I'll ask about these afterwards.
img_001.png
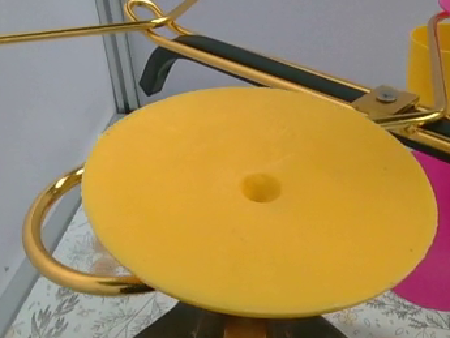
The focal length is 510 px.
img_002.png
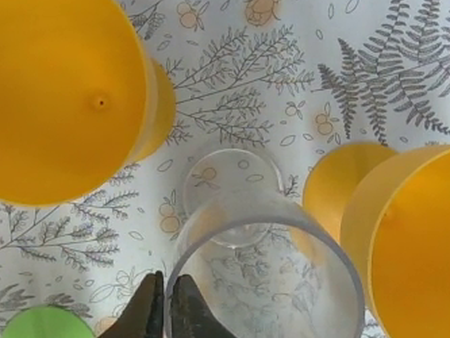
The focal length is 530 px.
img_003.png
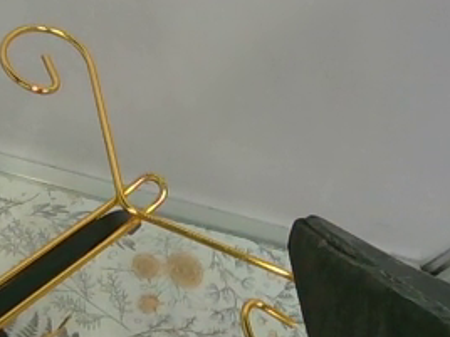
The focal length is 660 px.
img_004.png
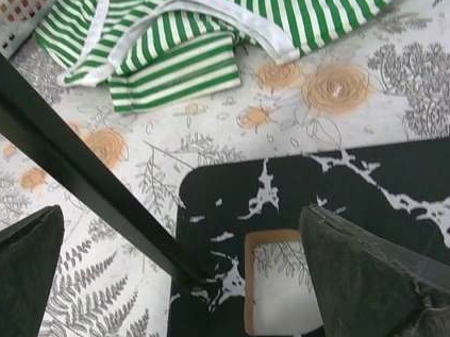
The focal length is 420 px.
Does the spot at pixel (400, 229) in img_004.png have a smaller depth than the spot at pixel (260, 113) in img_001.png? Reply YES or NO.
NO
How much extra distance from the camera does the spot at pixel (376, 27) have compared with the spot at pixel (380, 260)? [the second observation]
9 centimeters
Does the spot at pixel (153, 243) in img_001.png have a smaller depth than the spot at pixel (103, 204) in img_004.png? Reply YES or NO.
YES
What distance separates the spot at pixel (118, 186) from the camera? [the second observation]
35 centimeters
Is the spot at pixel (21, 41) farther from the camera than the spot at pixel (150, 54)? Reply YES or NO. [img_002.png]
NO
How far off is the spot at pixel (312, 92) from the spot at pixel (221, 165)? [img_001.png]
9 centimeters
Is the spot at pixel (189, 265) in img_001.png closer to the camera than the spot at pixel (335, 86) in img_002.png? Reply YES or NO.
YES
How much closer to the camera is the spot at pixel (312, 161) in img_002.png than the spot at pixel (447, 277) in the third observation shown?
46 centimeters
